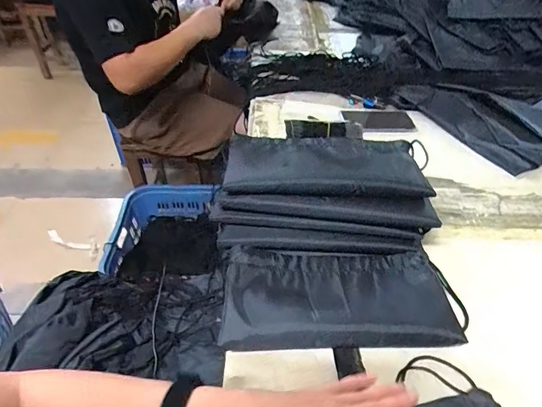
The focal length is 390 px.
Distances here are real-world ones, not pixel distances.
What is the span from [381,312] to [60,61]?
98.64 inches

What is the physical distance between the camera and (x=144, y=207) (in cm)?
138.7

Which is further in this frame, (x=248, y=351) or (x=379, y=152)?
(x=379, y=152)

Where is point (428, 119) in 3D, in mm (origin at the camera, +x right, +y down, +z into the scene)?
(334, -179, 829)

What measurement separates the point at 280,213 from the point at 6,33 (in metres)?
2.511

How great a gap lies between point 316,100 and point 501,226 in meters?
0.477

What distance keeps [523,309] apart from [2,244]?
62.40 inches

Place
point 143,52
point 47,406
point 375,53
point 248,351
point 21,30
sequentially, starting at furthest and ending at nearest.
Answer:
1. point 21,30
2. point 375,53
3. point 143,52
4. point 248,351
5. point 47,406

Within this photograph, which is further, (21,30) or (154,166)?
(21,30)

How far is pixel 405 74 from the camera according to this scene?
3.111 ft

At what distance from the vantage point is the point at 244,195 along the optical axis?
20.09 inches

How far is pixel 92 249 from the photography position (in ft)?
4.628

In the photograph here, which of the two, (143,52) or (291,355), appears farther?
(143,52)

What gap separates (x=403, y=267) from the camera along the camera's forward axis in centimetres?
49.1

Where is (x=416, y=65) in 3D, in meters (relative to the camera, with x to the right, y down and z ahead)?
(0.356, -0.337, 0.958)

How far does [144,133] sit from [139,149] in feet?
0.210

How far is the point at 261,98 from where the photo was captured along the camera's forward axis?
34.58 inches

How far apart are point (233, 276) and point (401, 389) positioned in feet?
0.694

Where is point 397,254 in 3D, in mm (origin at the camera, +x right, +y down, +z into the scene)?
(163, 66, 505)

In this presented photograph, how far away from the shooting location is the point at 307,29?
3.943 feet

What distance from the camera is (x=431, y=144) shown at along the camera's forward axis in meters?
0.772

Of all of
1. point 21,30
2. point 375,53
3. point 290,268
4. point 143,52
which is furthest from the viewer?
point 21,30

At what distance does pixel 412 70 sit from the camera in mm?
953
